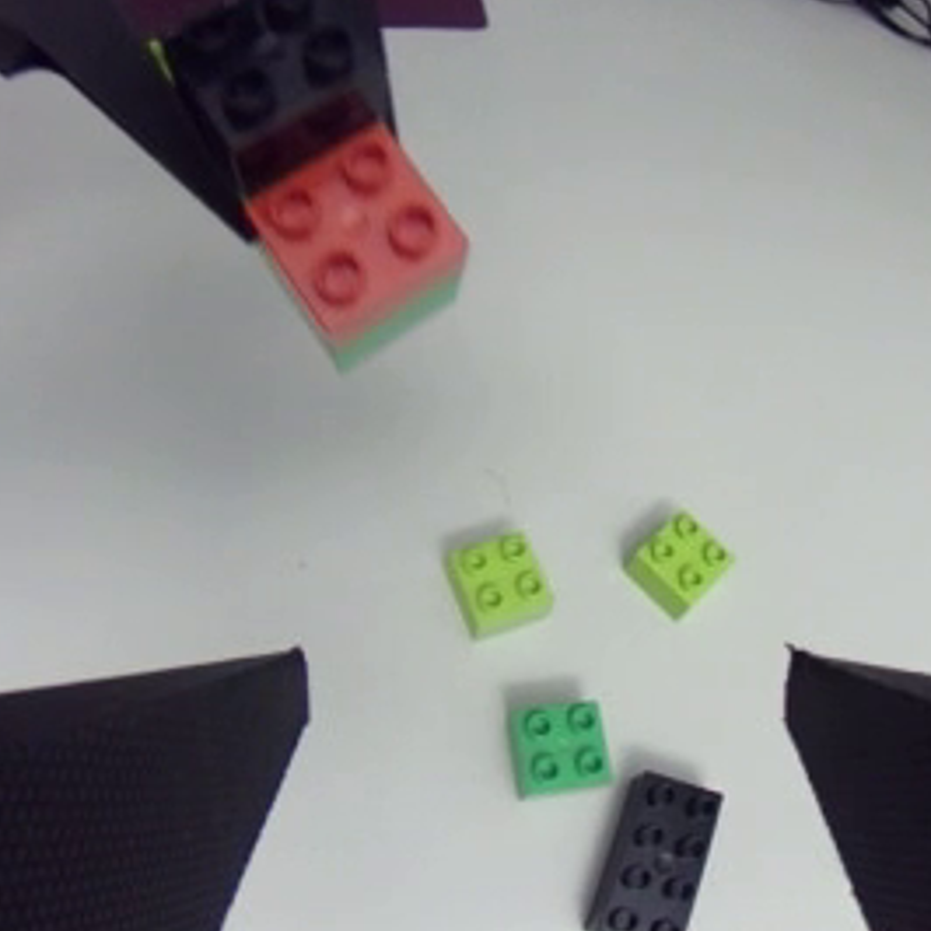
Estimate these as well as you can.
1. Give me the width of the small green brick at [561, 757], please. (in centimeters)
3.2 centimeters
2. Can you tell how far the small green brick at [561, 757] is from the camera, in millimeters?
266 millimeters
